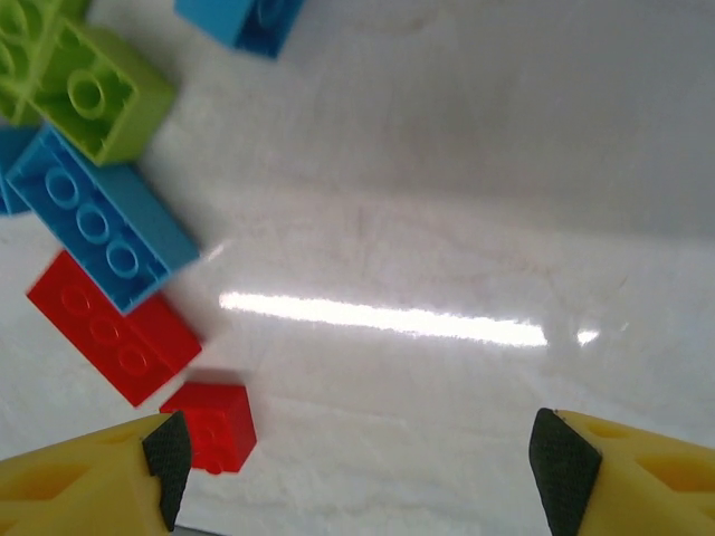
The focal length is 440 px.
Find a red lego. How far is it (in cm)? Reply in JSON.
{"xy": [217, 410], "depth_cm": 17.8}
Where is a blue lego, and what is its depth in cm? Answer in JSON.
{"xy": [103, 212], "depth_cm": 15.3}
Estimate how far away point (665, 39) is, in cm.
11.9
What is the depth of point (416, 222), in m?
0.152
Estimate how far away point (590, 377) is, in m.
0.155
